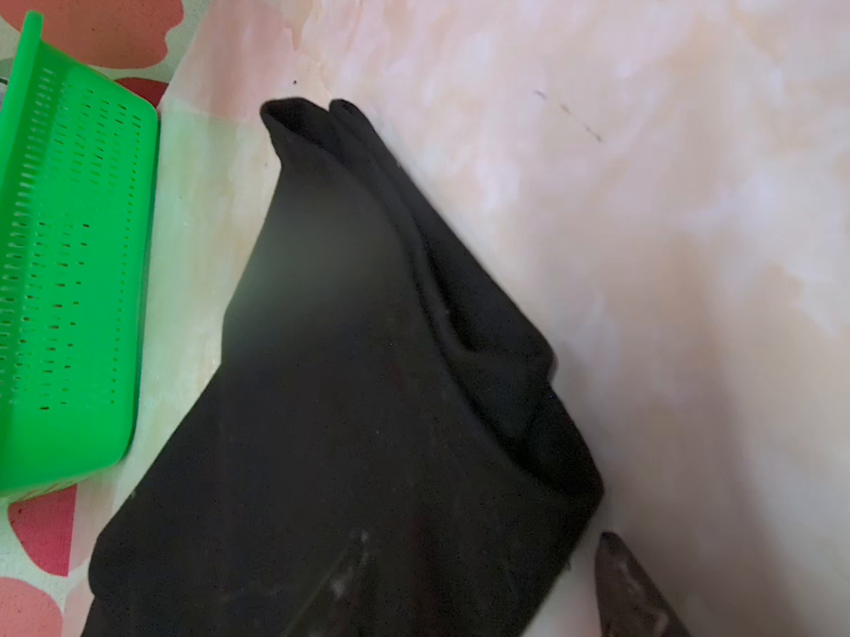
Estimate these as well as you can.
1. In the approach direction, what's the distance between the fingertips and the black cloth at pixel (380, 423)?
47 millimeters
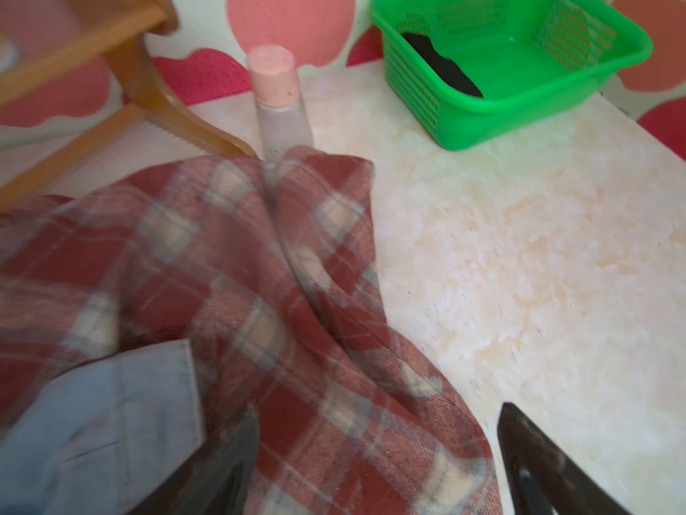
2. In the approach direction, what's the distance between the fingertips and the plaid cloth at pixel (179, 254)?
156 millimeters
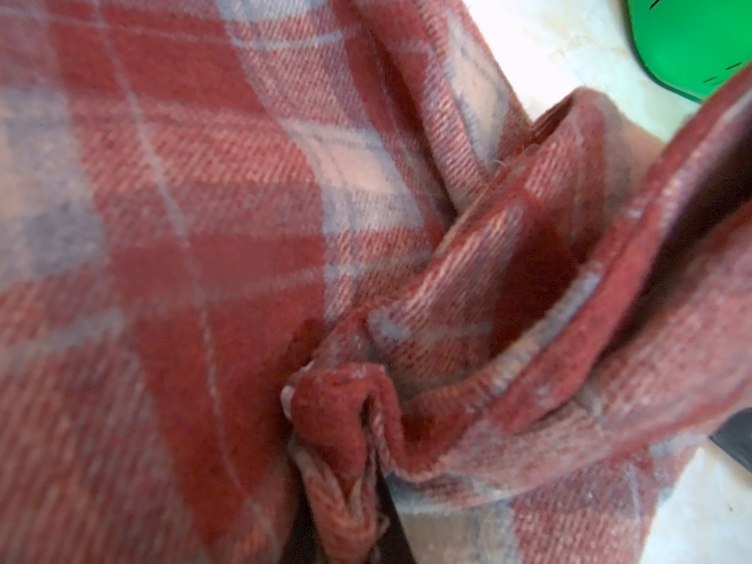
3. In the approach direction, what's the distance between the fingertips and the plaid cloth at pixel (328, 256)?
24 millimeters
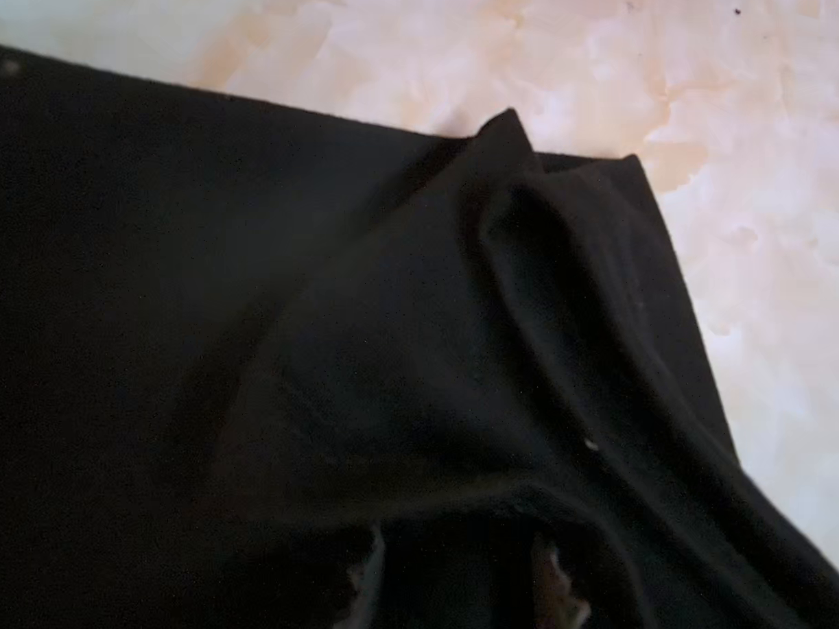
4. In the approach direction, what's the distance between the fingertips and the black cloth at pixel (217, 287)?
34 millimeters
